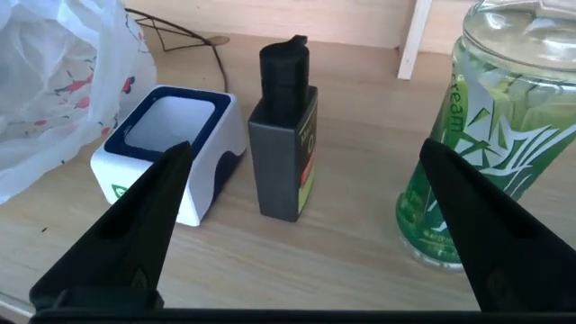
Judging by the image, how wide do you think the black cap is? 2.8 cm
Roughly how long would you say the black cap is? 4.6 cm
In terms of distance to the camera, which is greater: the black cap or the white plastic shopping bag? the white plastic shopping bag
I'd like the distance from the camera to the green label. 14.3 cm
